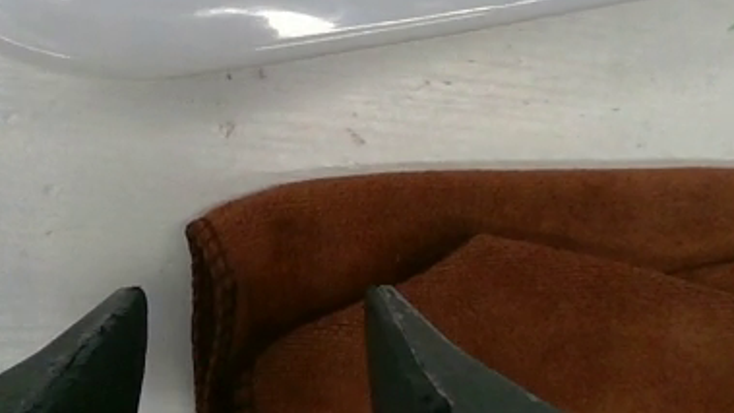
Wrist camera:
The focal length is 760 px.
<question>Camera distance of the brown towel at pixel (x=698, y=313)? No need to be exact.</question>
<answer>20 centimeters, roughly.</answer>
<question>How far should the hand move laterally to line up with the brown towel at pixel (x=698, y=313)? No need to be exact.</question>
<answer>From here, 11 centimeters right.</answer>
